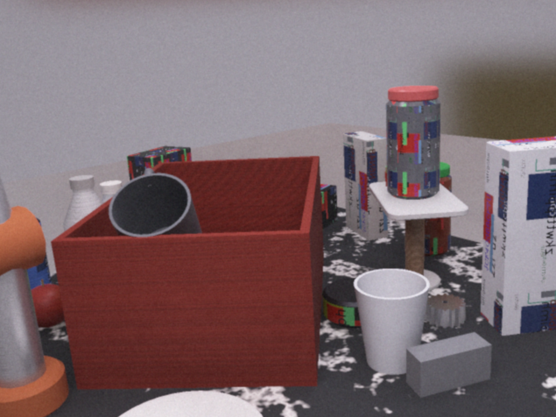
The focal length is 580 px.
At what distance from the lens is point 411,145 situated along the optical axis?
75.7cm

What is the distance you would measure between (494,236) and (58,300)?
0.557 meters

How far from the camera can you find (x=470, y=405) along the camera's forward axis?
0.562 m

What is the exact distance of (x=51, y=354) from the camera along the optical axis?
2.357 ft

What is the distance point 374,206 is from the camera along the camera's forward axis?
1013mm

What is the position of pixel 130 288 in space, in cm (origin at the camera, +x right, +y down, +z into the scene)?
(-15.0, 8.2, 60.0)

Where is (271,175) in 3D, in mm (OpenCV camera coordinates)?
(-10, -53, 934)

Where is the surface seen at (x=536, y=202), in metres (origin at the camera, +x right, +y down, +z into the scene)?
(0.288, -0.006, 0.638)

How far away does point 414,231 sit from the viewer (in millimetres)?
808

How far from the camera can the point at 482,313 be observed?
0.730m

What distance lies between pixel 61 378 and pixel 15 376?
0.147ft

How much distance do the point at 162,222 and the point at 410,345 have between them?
31.9 centimetres

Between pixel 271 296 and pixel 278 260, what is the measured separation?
0.039 meters

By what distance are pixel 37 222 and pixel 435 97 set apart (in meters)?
0.501

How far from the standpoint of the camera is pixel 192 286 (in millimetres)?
592

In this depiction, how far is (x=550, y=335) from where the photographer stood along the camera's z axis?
2.217ft

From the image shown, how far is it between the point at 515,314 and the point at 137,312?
0.429 meters

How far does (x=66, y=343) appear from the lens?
0.741m

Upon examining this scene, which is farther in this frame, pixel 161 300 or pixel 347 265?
pixel 347 265
